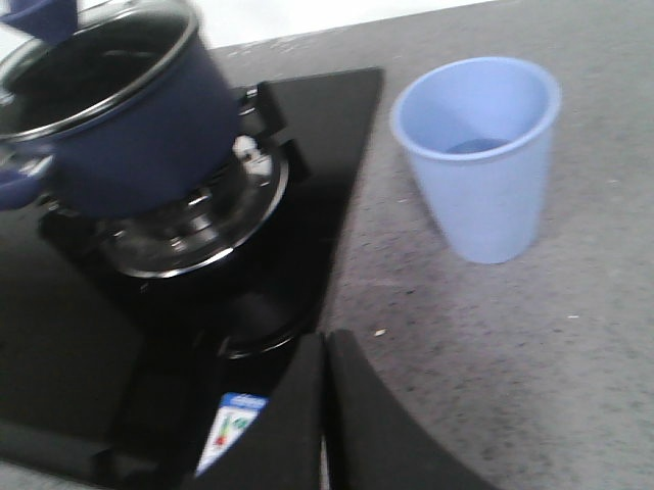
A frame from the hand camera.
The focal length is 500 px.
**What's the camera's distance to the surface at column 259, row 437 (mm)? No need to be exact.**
approximately 73 mm

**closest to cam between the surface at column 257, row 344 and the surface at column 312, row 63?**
the surface at column 257, row 344

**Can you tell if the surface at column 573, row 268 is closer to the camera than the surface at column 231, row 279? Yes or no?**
yes

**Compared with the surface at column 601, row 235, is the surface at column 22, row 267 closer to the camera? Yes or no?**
no

